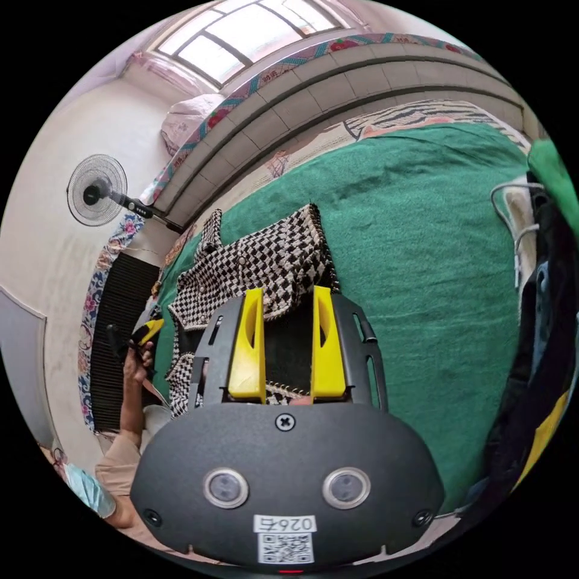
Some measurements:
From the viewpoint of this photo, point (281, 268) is 33.9 centimetres away.
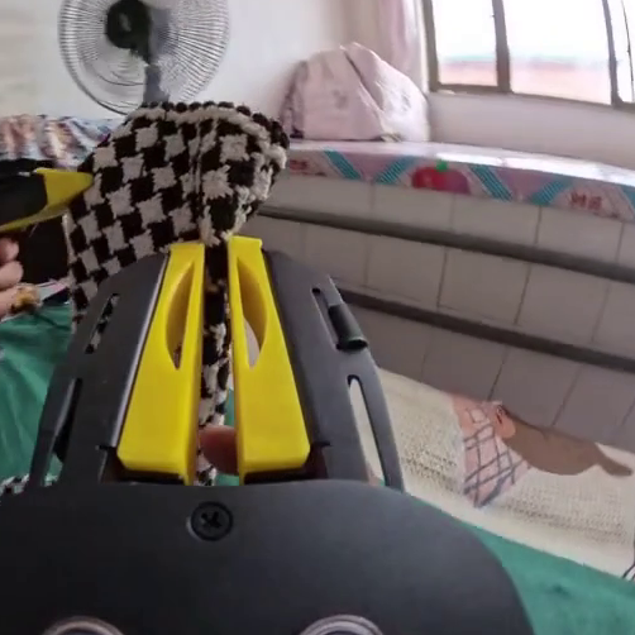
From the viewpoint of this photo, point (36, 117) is 81.6 centimetres away.
